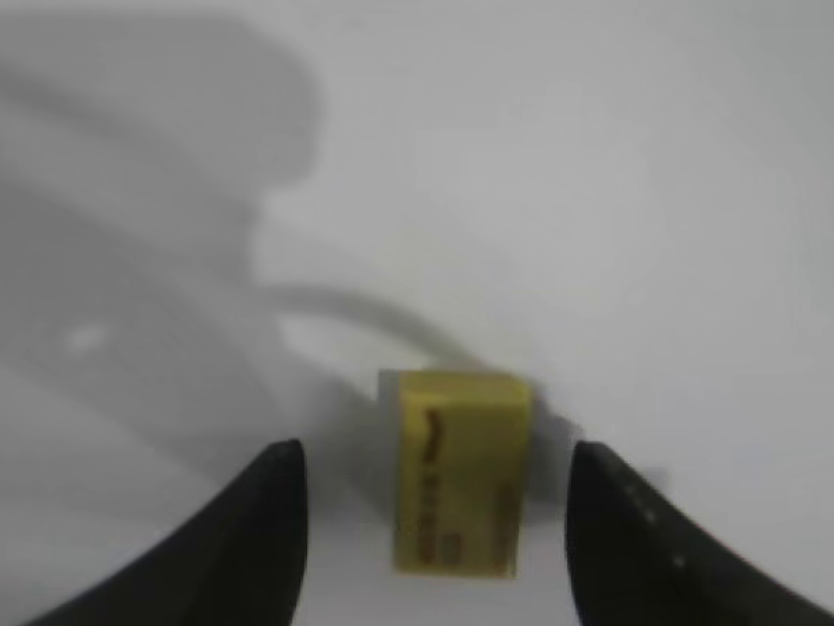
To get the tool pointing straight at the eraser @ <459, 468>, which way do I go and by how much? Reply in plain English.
The end effector points straight at the eraser @ <459, 468> after shifting 0.1 inches to the right and 0.5 inches up.
